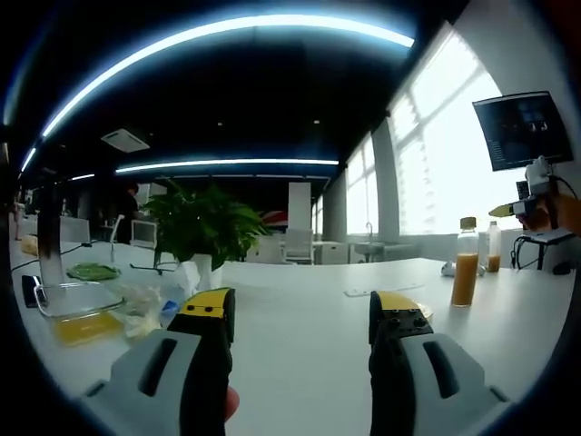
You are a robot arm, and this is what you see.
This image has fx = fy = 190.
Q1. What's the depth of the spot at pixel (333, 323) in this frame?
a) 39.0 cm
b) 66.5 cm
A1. a

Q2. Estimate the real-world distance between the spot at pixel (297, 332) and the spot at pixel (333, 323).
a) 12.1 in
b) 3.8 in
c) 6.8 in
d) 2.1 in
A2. b

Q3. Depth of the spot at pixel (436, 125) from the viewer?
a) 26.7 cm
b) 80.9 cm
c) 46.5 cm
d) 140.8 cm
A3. d

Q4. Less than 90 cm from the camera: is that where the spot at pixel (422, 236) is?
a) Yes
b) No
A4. b

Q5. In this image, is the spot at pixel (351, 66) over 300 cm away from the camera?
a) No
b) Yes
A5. a

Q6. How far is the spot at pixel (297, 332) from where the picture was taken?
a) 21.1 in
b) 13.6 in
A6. b

